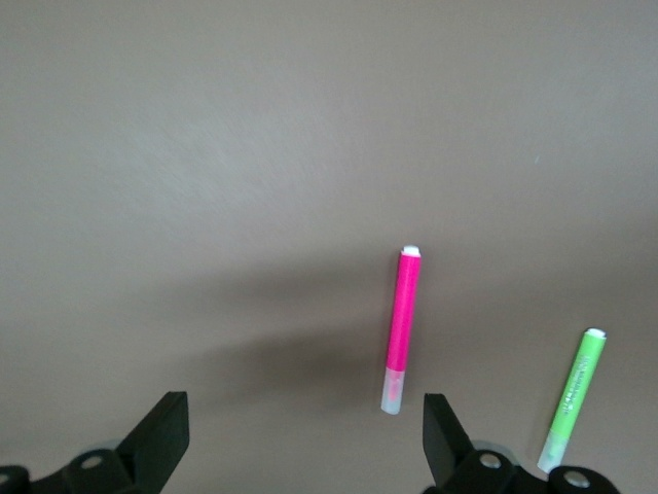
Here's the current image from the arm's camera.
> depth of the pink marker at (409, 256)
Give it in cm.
About 29.3 centimetres.
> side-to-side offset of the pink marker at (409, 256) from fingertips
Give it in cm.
Right: 6.7 centimetres.
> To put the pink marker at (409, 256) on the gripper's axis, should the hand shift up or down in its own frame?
Up.
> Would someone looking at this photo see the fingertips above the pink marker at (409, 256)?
No.
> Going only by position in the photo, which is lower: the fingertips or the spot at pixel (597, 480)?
The spot at pixel (597, 480).
